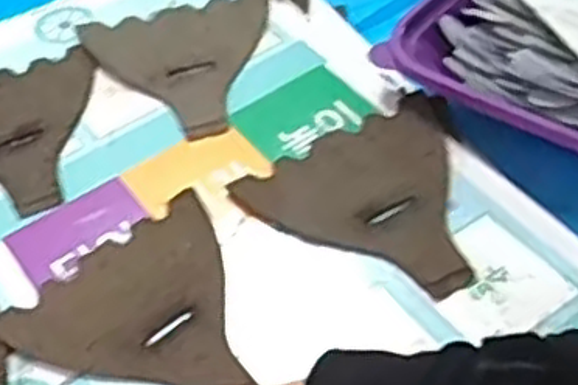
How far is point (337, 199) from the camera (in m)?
0.491
